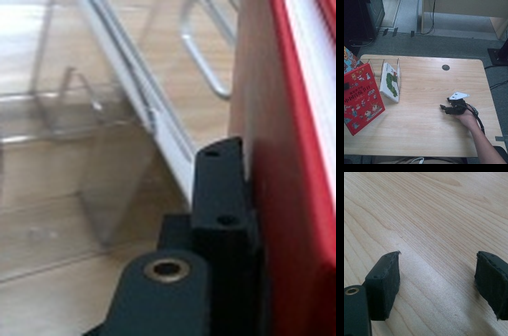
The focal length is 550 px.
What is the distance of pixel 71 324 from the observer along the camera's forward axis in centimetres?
33.5

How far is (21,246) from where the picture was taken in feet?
1.171

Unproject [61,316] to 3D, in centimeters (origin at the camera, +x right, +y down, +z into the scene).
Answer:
(-6.3, 9.0, 33.7)

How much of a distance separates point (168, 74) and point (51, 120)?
9.5 centimetres

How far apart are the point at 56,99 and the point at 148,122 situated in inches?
6.60

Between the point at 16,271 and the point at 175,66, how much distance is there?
179 mm

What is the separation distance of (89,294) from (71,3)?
0.614 ft

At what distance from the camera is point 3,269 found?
0.344 m

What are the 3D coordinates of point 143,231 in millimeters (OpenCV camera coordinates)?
(-17, 45, 392)

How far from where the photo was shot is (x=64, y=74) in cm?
41.5

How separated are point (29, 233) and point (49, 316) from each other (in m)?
0.058

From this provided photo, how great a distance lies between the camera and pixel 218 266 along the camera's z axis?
0.089 m

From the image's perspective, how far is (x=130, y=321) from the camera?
0.228ft

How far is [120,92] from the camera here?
1.017ft

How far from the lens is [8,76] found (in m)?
0.436

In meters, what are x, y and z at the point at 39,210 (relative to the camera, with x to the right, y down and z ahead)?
(-0.085, 0.029, 0.377)

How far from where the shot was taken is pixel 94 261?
0.366 metres

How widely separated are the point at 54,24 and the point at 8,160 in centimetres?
9.9
